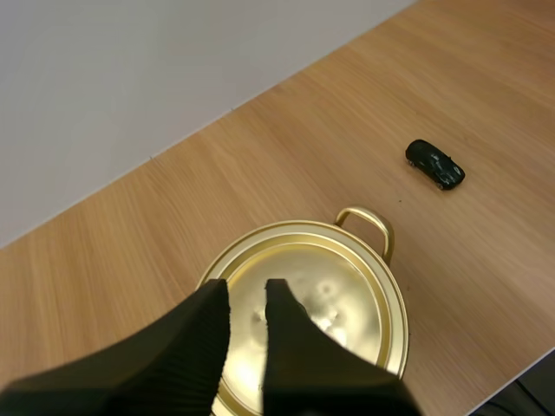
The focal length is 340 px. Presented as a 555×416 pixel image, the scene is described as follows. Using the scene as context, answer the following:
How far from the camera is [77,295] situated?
395 millimetres

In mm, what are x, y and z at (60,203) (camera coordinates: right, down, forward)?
(-306, -6, 457)

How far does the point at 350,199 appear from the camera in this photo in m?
0.38

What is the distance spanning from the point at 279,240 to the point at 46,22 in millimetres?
298

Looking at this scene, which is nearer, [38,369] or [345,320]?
[345,320]

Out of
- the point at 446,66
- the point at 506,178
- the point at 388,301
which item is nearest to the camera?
the point at 388,301

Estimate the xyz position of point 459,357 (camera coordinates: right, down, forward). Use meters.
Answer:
(0.146, 0.125, 0.278)

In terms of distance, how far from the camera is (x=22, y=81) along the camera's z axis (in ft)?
1.10

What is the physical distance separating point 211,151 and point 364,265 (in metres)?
0.29

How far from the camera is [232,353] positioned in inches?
10.43

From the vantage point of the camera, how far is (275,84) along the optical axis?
1.659 ft

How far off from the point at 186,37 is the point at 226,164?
0.16 metres

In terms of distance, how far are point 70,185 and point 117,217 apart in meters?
0.08

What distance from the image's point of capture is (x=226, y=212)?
40.7cm

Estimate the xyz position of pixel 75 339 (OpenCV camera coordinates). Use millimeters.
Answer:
(-229, 145, 367)

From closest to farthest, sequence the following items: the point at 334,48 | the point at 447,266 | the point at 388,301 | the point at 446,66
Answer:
the point at 388,301
the point at 447,266
the point at 446,66
the point at 334,48

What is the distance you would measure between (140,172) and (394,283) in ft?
1.25

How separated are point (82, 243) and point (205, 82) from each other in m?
0.26

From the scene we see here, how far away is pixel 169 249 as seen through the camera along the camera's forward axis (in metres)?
0.40

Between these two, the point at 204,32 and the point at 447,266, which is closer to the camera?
the point at 447,266

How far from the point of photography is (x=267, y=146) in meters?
0.45

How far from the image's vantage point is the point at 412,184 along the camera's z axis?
37.0 cm
